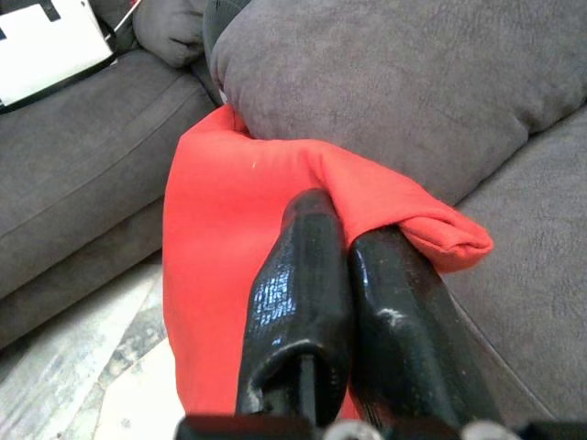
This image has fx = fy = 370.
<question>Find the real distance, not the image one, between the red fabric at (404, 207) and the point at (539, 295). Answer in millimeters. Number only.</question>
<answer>193</answer>
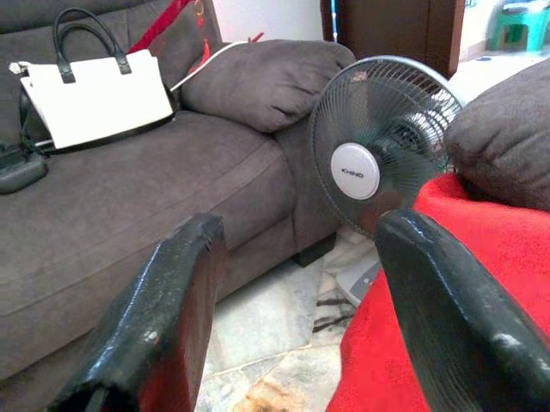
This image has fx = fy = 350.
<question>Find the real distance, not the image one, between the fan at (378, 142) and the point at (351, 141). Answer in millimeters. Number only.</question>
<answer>56</answer>
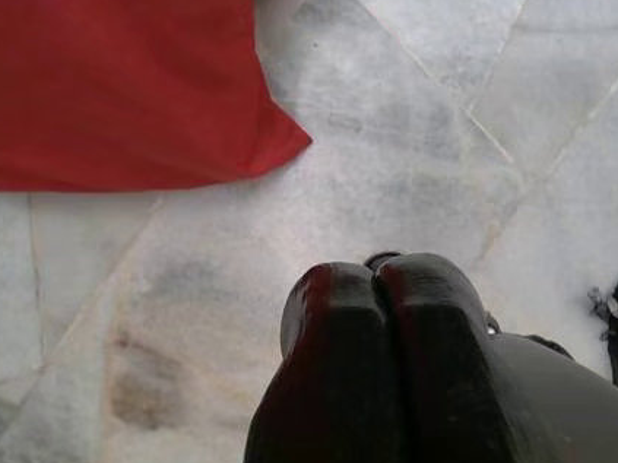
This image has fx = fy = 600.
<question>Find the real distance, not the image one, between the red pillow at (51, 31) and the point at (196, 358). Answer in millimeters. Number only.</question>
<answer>387</answer>
